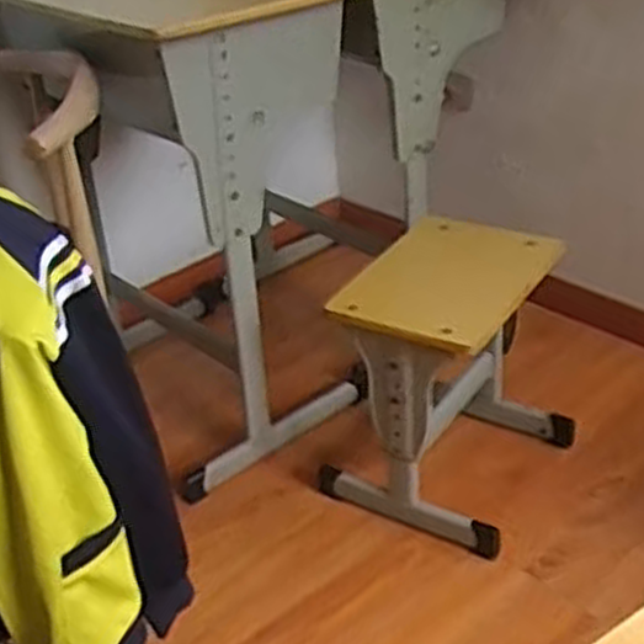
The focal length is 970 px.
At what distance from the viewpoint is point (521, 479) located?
5.468 feet

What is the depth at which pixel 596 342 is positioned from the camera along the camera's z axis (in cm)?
185.2

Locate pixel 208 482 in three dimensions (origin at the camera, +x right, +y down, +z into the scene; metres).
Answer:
(-0.184, 0.260, 1.582)

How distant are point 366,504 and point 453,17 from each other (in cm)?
80.4

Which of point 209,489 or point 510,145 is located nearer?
point 209,489

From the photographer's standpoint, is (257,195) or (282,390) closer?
(257,195)

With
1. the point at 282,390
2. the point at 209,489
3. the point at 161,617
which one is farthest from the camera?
the point at 282,390

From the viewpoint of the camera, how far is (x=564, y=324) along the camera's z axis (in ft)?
6.110

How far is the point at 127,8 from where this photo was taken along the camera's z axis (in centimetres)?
147.5

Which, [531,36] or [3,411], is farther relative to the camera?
[531,36]

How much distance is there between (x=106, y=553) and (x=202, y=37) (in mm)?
683

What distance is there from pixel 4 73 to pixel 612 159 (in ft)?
3.406

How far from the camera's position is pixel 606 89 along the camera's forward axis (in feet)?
5.485

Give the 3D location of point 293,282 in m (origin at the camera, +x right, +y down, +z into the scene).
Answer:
(-0.062, -0.086, 2.121)

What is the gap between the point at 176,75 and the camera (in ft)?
4.124

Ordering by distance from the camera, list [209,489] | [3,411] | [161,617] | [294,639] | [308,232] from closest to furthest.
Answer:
[3,411], [161,617], [294,639], [209,489], [308,232]

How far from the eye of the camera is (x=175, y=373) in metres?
1.874

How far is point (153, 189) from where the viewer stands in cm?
191.4

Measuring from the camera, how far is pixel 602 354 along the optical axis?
1840mm

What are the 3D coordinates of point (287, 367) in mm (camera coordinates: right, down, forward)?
(-71, 93, 1993)

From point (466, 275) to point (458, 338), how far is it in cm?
15.5

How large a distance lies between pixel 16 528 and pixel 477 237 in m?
0.890

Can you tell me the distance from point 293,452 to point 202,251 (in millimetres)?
612
